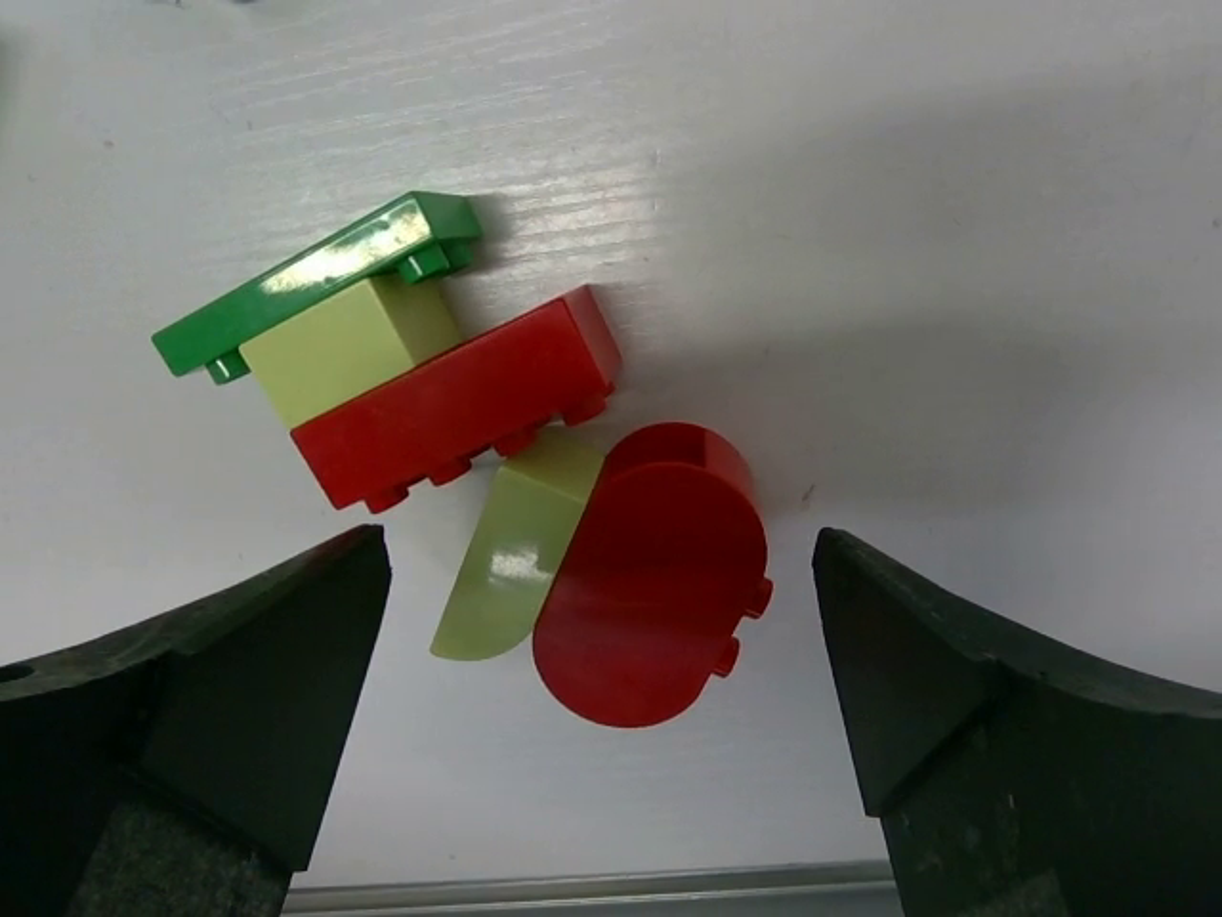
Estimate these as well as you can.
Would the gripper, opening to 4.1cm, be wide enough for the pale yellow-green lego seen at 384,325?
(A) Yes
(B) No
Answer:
(A)
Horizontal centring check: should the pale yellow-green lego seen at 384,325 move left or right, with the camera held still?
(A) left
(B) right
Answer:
(B)
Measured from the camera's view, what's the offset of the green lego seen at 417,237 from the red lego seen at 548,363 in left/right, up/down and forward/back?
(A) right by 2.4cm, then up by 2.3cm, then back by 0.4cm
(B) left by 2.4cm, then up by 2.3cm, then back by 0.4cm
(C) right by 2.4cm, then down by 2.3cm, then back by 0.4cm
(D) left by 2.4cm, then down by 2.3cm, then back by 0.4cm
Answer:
(B)
